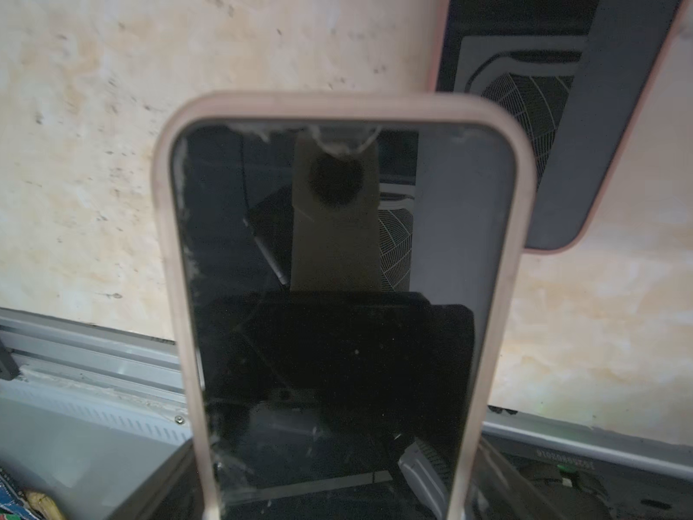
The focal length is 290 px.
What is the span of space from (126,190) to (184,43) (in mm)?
93

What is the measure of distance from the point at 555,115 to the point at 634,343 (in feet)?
0.394

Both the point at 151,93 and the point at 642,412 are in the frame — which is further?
the point at 642,412

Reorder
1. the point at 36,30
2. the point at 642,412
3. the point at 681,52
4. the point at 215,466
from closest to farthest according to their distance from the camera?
the point at 215,466 < the point at 681,52 < the point at 36,30 < the point at 642,412

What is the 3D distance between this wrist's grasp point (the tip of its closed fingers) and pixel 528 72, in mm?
136

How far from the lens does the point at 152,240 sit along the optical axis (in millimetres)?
191

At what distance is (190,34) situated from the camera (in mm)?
133

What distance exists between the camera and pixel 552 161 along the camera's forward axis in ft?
0.387

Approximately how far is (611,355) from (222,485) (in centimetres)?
19.3

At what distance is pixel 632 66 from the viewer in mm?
103

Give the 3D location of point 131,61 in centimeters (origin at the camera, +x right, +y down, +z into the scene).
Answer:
(-10.7, -9.2, 14.4)

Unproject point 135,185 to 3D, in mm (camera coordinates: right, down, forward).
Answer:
(-130, -42, 175)

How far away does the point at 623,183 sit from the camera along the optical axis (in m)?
0.122

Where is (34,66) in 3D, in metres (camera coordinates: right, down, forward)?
(-0.170, -0.098, 0.156)

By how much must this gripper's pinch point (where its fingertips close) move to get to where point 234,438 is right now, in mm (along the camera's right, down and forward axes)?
(-27, -10, -18)

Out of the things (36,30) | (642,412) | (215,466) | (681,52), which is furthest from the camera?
(642,412)

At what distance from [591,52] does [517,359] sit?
0.138 metres

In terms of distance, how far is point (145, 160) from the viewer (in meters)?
0.166

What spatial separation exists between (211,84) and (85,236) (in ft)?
0.497

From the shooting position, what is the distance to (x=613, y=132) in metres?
0.110

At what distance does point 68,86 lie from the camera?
15.7cm

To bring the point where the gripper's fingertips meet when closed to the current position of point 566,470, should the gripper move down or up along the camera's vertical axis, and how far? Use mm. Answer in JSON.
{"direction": "down", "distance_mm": 68}

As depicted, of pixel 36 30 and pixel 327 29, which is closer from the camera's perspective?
pixel 327 29

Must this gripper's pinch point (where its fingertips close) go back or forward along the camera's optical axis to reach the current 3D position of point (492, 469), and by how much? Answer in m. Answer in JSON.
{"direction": "back", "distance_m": 0.026}

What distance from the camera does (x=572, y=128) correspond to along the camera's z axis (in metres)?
0.113

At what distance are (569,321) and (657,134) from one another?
0.274 feet

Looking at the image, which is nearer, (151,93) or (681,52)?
(681,52)
